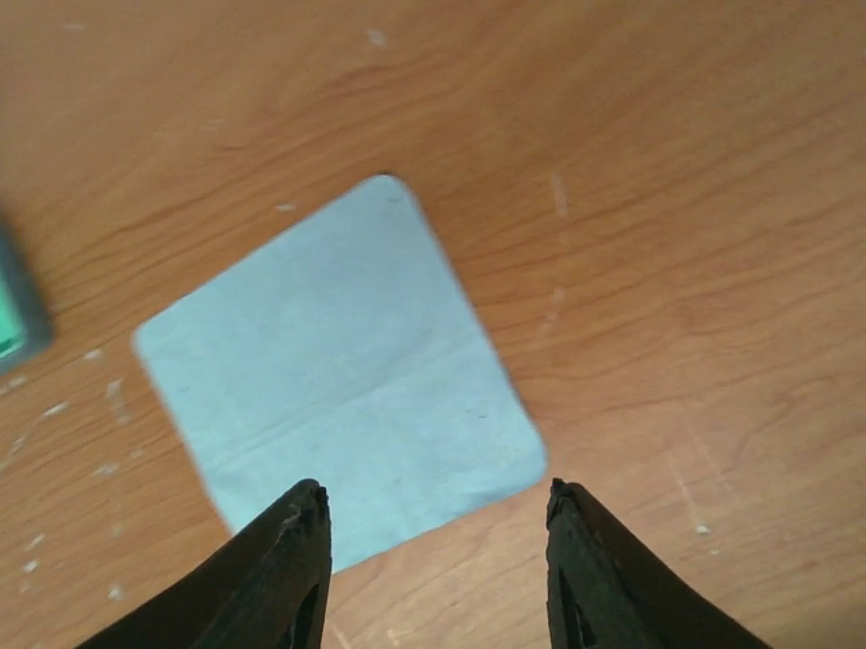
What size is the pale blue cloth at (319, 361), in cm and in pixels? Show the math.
Physical size ≈ 13.3 cm
Endpoints: (261, 249), (411, 537)
Size in the image = √((411 − 261)² + (537 − 249)²) = 325 px
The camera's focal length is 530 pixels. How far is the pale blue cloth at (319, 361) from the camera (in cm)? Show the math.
Depth = focal length × physical size ÷ size in the image = 530 × 13.3 ÷ 325 = 21.7 cm
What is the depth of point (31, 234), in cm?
24.3
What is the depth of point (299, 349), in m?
0.22
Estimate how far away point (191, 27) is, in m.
0.22
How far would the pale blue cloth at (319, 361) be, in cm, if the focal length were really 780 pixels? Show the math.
Depth = focal length × physical size ÷ size in the image = 780 × 13.3 ÷ 325 = 31.9 cm
